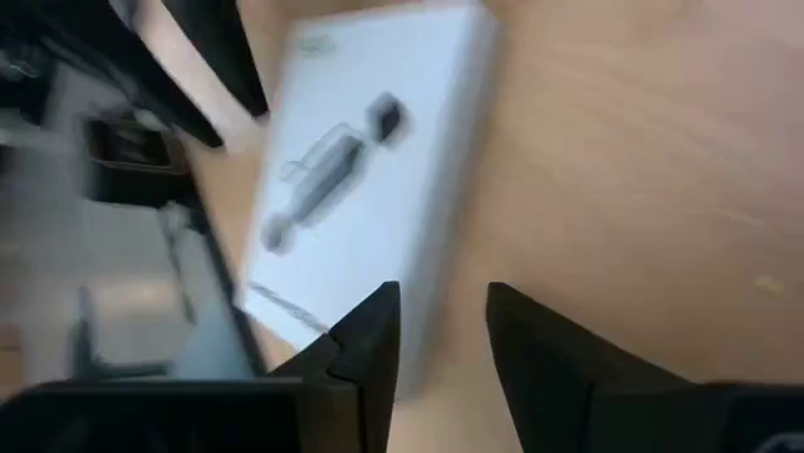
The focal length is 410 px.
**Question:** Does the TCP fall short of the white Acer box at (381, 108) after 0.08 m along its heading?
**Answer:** no

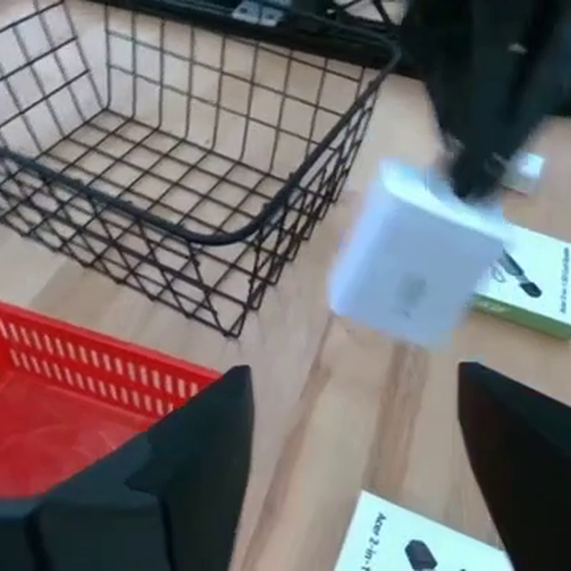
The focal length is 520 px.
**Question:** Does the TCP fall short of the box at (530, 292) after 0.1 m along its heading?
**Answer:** yes

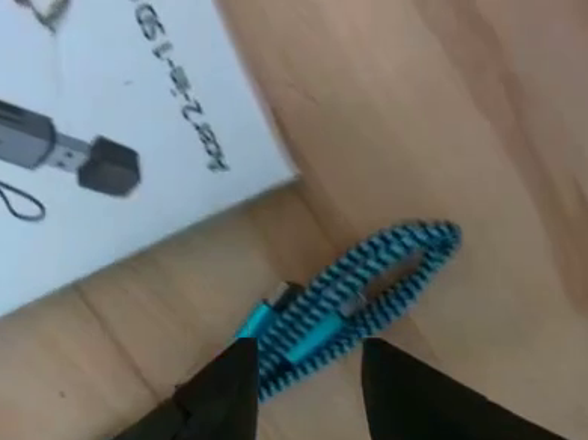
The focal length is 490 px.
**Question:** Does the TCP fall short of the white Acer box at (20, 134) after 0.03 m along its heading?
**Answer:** no

